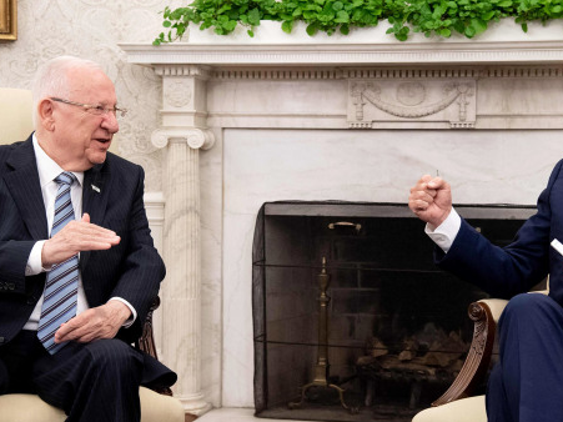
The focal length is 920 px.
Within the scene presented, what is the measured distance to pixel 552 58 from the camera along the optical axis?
3.68m

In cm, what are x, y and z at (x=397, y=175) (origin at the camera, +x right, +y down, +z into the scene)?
(53, -16, 412)

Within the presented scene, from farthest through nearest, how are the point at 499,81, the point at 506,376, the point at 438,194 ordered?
1. the point at 499,81
2. the point at 438,194
3. the point at 506,376

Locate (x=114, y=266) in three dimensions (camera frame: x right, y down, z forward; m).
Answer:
(-0.46, 0.16, 2.59)

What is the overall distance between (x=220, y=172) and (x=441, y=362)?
1343 millimetres

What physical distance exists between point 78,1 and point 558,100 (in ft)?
7.65

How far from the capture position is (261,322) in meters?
4.14

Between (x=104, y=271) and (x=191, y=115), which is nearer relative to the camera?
(x=104, y=271)

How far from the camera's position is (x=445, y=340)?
4.09 m

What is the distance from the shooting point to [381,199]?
415 cm

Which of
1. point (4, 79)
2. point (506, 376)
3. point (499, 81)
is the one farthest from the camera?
point (4, 79)

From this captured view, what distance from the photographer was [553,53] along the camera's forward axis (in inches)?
145

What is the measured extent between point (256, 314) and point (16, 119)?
1.62 m

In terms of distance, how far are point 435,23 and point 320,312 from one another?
1.40 meters

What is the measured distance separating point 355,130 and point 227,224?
2.45 feet

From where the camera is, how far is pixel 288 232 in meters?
4.30

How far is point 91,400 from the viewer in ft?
7.13

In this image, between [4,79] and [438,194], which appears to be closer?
[438,194]

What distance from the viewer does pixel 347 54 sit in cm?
390

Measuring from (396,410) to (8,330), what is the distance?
2.16 m

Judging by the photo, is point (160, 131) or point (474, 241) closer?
point (474, 241)

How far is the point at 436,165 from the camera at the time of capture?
4.06 m

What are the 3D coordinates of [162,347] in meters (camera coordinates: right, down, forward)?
(-0.54, 0.63, 4.26)
